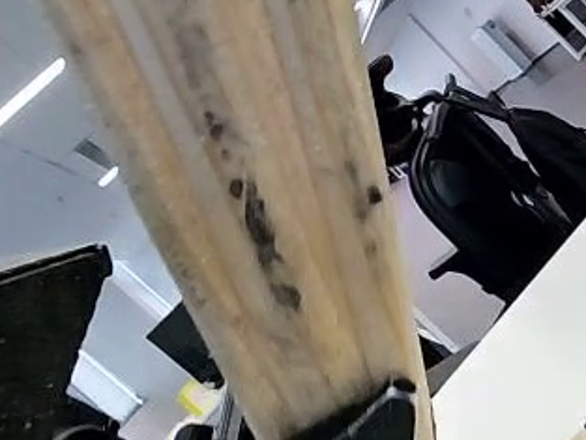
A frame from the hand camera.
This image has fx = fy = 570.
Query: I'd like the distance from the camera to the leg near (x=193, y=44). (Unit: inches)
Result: Around 3.2 in.
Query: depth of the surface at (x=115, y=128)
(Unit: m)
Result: About 0.089 m.
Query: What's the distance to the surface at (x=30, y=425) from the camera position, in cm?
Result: It's about 8.4 cm away.
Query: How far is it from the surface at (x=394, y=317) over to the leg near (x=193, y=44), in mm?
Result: Just about 55 mm.
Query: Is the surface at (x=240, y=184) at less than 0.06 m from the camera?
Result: no
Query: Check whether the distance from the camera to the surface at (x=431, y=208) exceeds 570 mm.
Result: yes
